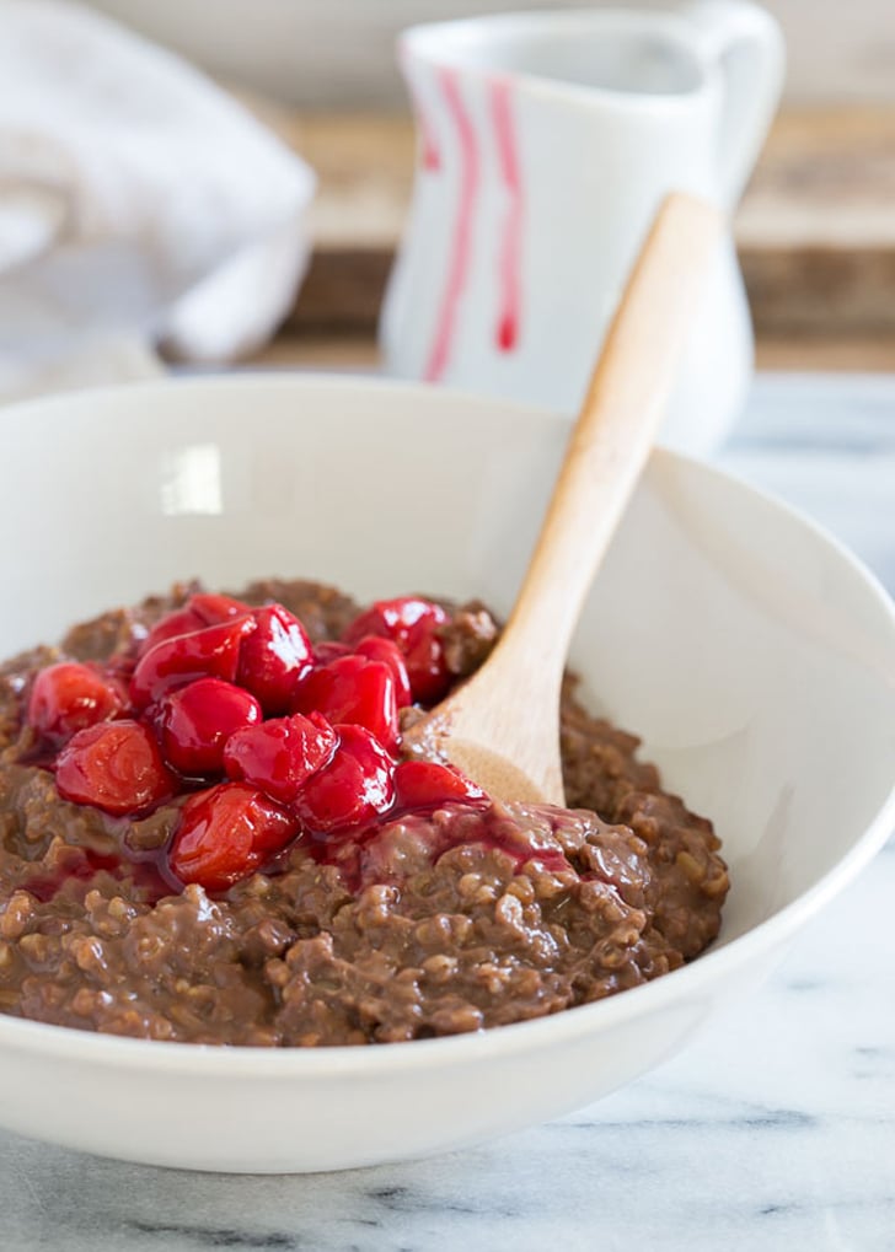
Could you estimate how far pixel x=473, y=252 is from the camera, in mm? Roughly is fine. Answer in JSON.
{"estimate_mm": 564}
Between the red cherry @ x=228, y=836 and the wooden spoon @ x=580, y=520, how much farther out is the latter, in mm? Roughly is fine. Answer in JSON.
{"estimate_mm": 75}
How far does pixel x=448, y=272 lie from the point of view of this shot, in mm? Roughly is fine. Answer in JSON.
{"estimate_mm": 571}
How far is pixel x=353, y=967 from where the picture was taken, in mm? Roughly is fine. Answer in JSON.
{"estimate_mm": 370}
How far back from the lens is pixel x=545, y=650, in mm? Roughly is fine. Answer in JSON.
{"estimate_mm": 448}
